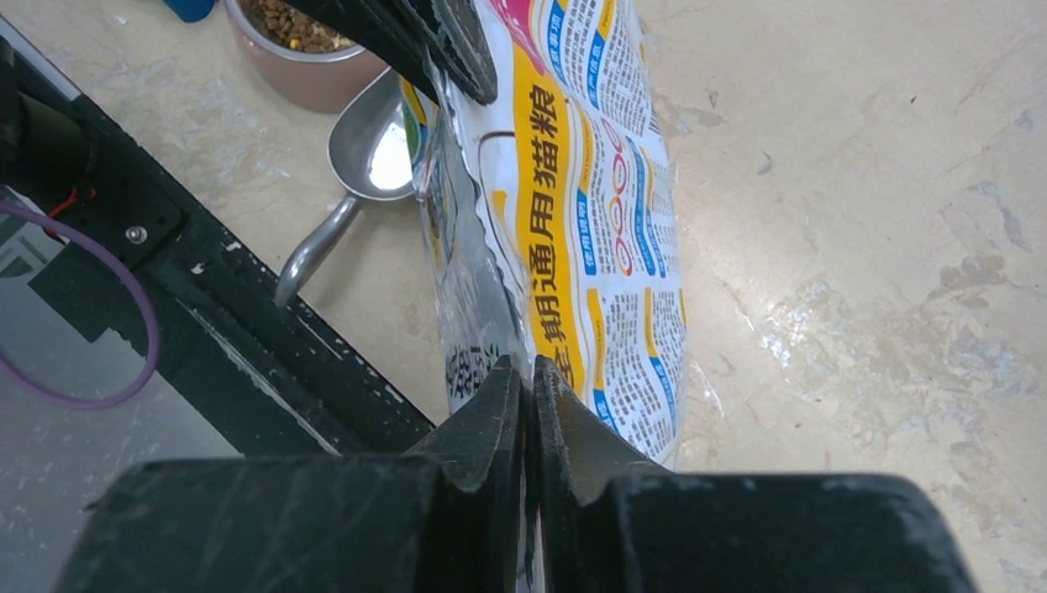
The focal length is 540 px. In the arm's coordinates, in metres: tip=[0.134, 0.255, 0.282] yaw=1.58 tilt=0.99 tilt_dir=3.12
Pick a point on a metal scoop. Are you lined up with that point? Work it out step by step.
Metal scoop: at (368, 157)
Spot straight below the gripper: (515, 399)
Offset right in the image ≈ -0.115 m
Offset up in the image ≈ 0.186 m
Image right, in the arm's axes = (cos(yaw), sin(yaw)) = (cos(1.58), sin(1.58)) = (-0.009, 1.000)
Image up, in the arm's axes = (-sin(yaw), cos(yaw)) = (-1.000, -0.009)
Move = offset right × image right + offset up × image up = -0.115 × (-0.009, 1.000) + 0.186 × (-1.000, -0.009) = (-0.185, -0.117) m
New position = tip + move = (0.134, 0.255) + (-0.185, -0.117) = (-0.051, 0.138) m
Length of the move = √((-0.185)² + (-0.117)²) = 0.219 m
Lined up (within 0.02 m)? 0.219 ≥ 0.02, so no
